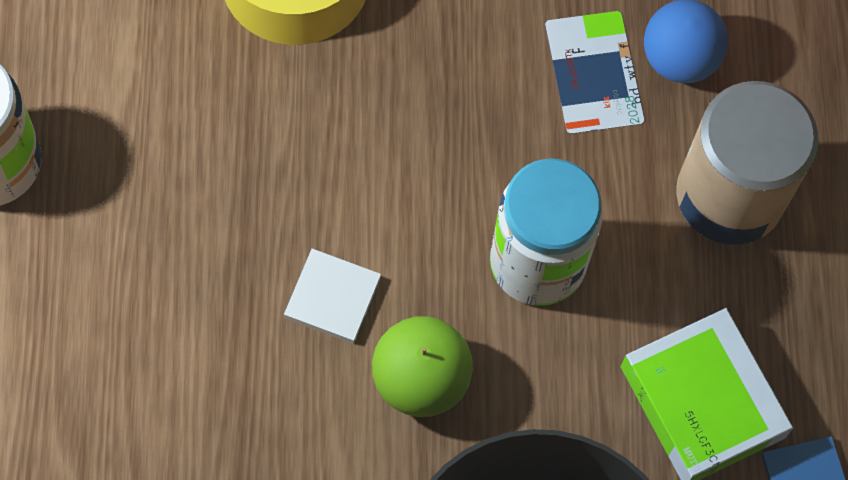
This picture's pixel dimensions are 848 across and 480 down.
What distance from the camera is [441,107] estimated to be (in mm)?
1374

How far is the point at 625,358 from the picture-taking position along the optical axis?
1.293 metres

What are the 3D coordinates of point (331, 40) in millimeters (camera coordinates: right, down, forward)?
(-64, -138, 1388)

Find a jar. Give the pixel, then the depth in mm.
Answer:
(546,231), 1226 mm

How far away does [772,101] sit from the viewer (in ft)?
4.142

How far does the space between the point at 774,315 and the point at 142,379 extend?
1.370 feet

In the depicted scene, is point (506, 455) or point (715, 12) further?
point (715, 12)

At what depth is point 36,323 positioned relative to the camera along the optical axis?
4.307 ft

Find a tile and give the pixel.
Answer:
(332,296)

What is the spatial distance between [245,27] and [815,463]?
48.4 centimetres

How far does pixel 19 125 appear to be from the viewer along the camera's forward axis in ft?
4.152

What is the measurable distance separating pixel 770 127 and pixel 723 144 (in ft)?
0.106

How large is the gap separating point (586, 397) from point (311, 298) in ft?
0.626

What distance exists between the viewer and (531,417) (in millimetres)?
1302

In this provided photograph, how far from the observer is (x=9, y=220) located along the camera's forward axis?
1336 millimetres

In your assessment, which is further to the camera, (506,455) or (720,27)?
(720,27)

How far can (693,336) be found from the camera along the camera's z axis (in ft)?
4.243

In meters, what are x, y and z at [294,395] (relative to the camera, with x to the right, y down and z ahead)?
(-0.084, 0.101, 1.302)

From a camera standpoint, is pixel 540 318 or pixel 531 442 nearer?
pixel 531 442
